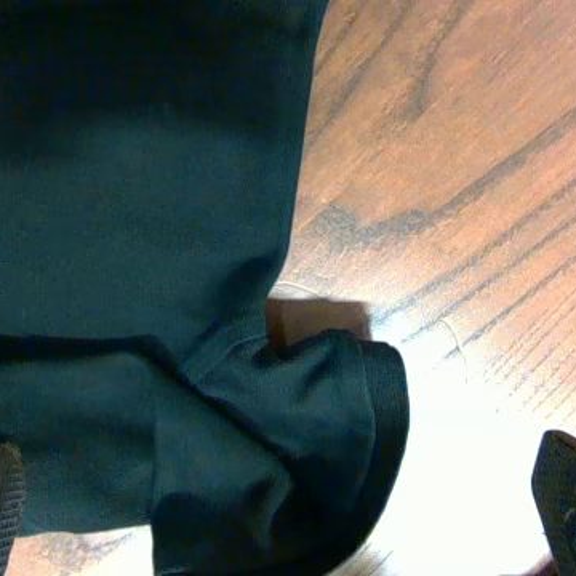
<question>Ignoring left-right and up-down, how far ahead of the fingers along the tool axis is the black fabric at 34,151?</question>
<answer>Something like 10.9 centimetres.</answer>
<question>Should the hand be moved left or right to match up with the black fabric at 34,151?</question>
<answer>Left, no doubt.</answer>
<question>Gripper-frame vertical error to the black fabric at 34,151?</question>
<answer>The gripper should go 3.9 centimetres up.</answer>
